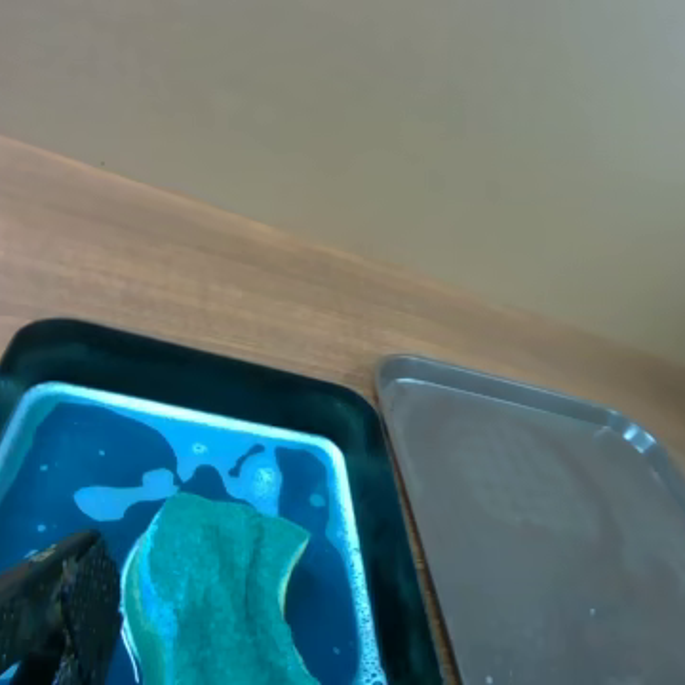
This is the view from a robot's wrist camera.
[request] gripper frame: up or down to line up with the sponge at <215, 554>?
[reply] Down.
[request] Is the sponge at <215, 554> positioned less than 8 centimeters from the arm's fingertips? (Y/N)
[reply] N.
